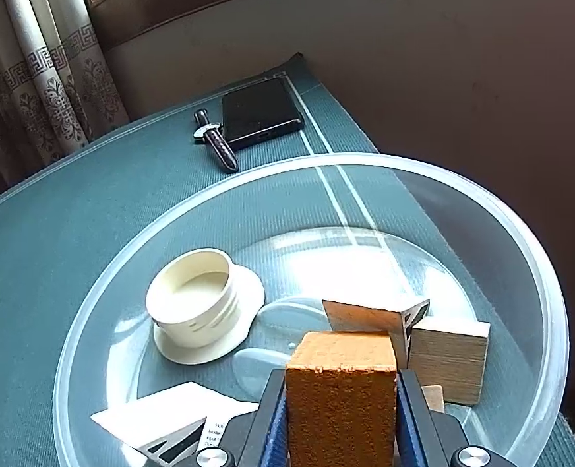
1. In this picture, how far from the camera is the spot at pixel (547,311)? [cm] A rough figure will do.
12
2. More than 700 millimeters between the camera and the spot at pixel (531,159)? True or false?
false
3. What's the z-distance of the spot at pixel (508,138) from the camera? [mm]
436
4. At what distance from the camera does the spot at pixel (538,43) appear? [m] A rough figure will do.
0.35
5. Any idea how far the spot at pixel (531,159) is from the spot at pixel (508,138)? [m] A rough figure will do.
0.04
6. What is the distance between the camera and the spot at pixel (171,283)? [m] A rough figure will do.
0.21
